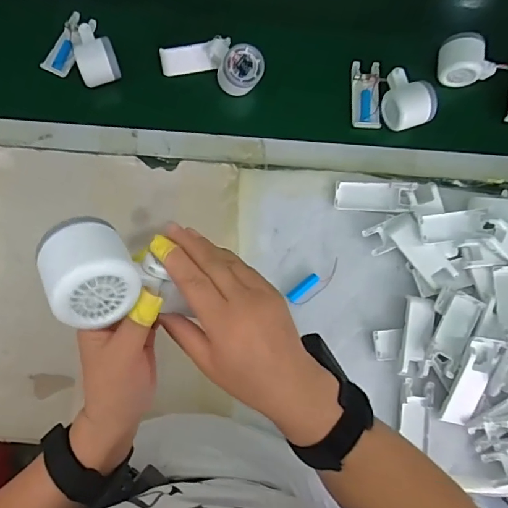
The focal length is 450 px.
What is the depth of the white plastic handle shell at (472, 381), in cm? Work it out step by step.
Opposite edges: (489, 338), (453, 423)
Actual span ≈ 11.8 cm
Span in pixels = √((489 − 453)² + (423 − 338)²) = 92 px
Distance = focal length × actual span ÷ span in pixels = 450 × 11.8 ÷ 92 = 57.7 cm
